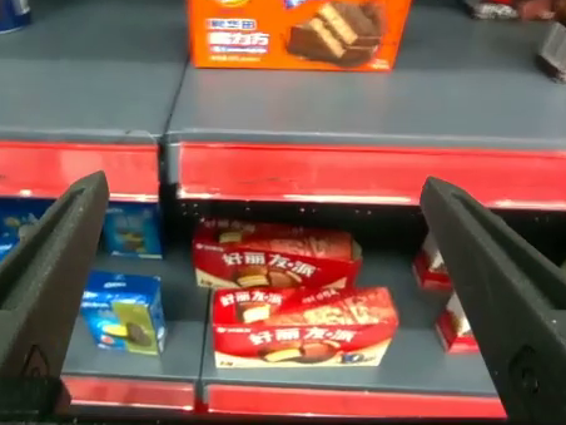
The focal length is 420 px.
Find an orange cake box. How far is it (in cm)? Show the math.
Location: (297, 21)
Endpoints: (189, 22), (405, 22)
Size in the image = 405 - 189 = 216 px
True size ≈ 18.0 cm
Distance = focal length * true size / size in the image = 420 * 18.0 / 216 = 35.0 cm
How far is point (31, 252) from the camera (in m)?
0.091
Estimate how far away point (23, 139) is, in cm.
29.8
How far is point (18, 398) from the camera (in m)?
0.060
